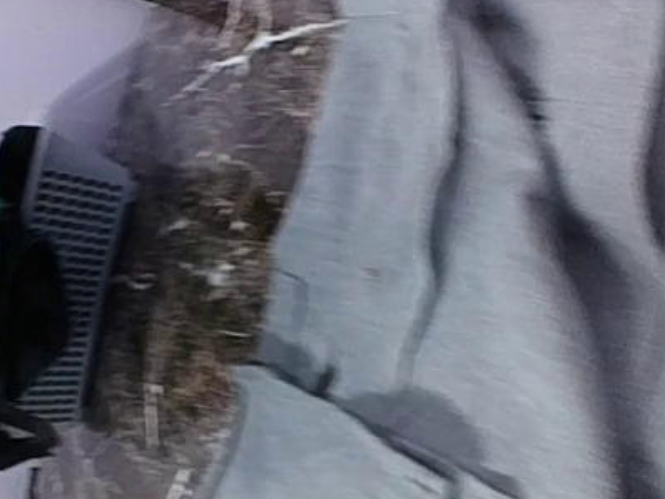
Operator: From the camera's point of view, is the spot at column 122, row 70 more than 1.3 m away? Format: JSON
Robot: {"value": false}
Operator: From the camera's point of view, is the spot at column 363, row 398 more than 0.5 m away? Format: JSON
Robot: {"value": false}
Operator: From the camera's point of view, is the spot at column 42, row 433 more than 0.1 m away? Format: JSON
Robot: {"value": true}
Operator: From the camera's point of view, is the spot at column 164, row 134 more than 1.1 m away? Format: JSON
Robot: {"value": false}
